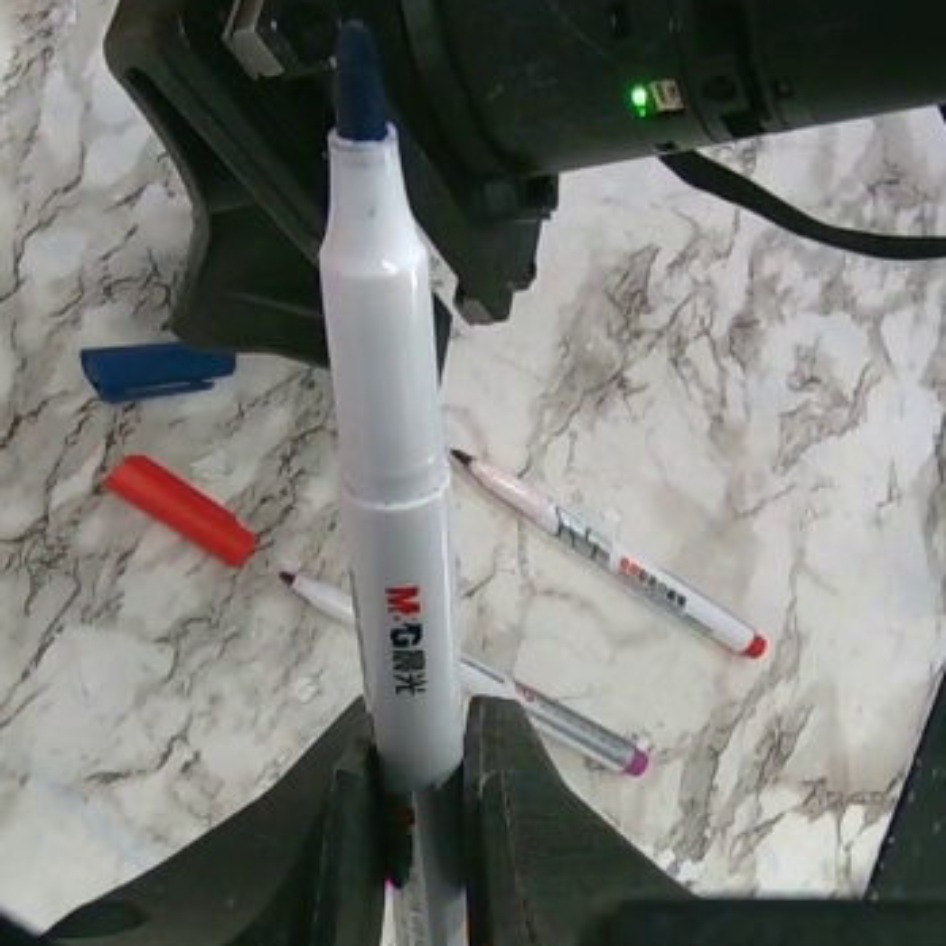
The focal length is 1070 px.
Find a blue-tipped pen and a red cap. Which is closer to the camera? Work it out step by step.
Blue-tipped pen: pixel (359, 101), depth ≈ 8.2 cm
Red cap: pixel (136, 481), depth ≈ 27.9 cm
Depths: 8.2 < 27.9
Closer: blue-tipped pen
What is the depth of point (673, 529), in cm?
38.4
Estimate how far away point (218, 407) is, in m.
0.306
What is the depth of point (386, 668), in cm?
11.0
